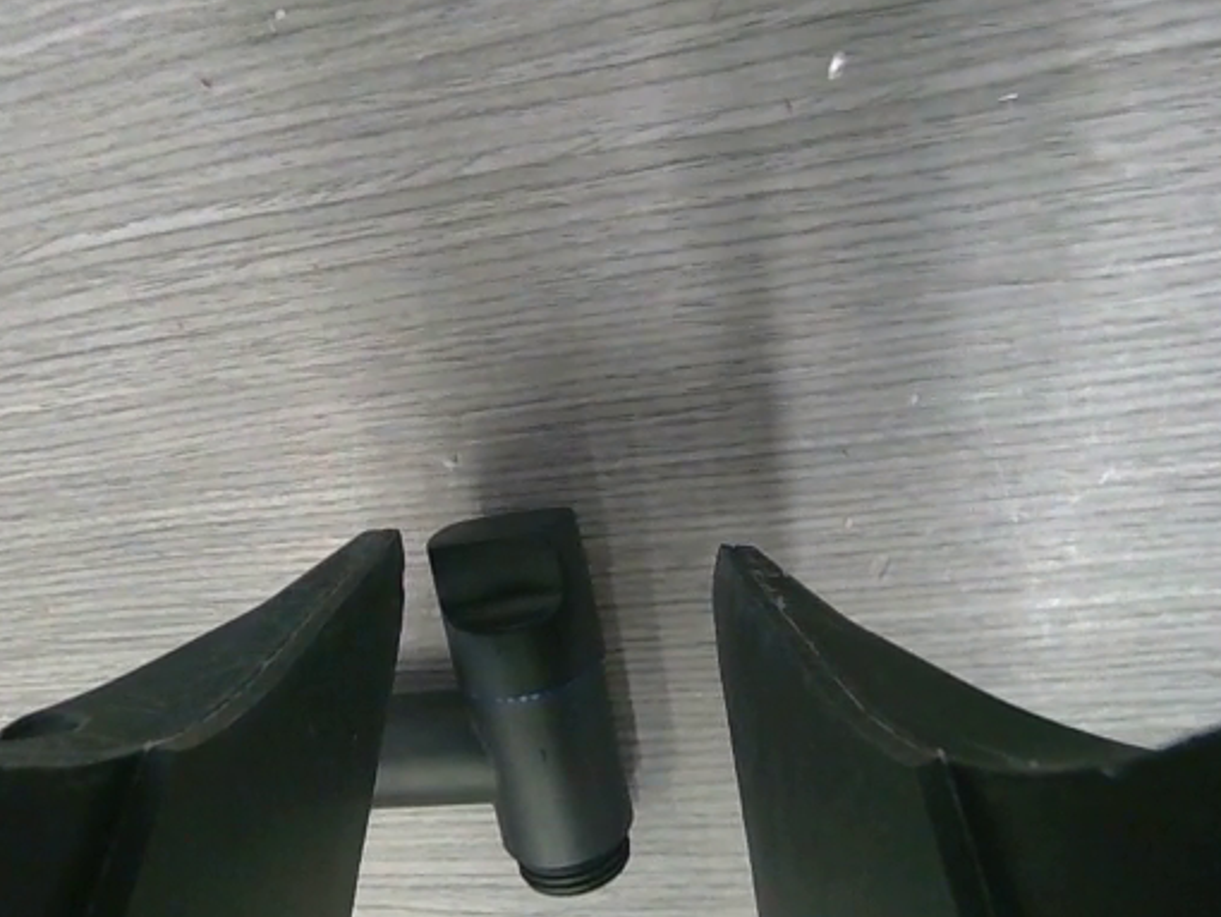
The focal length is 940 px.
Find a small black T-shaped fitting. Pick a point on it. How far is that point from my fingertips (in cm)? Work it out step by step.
Where the fingertips would meet: at (553, 572), depth: about 14.9 cm
Small black T-shaped fitting: at (532, 712), depth: about 14.5 cm
Forward = object depth - fingertip depth = 14.5 - 14.9 = -0.4 cm
Right of the fingertips: about -0.3 cm
Down from the fingertips: about 2.1 cm
Distance = sqrt(forward^2 + right^2 + down^2) = sqrt((-0.4)^2 + (-0.3)^2 + 2.1^2) = 2.2 cm
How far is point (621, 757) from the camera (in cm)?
17.2
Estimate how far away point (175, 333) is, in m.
0.172
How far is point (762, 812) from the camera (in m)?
0.114
